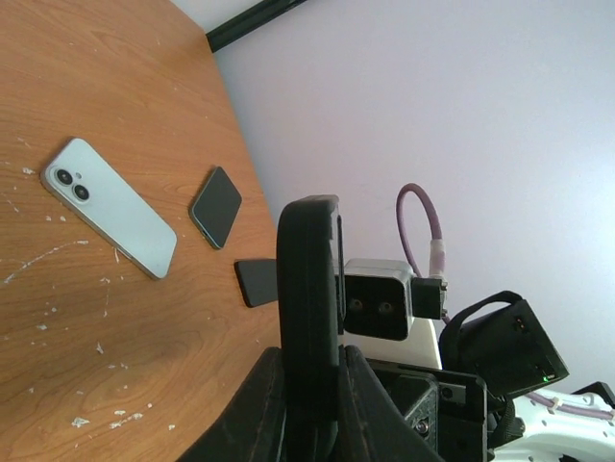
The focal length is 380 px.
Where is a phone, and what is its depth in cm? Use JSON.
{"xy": [78, 177], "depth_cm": 32.6}
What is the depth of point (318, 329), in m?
0.076
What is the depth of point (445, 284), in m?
0.214
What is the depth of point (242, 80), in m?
0.815
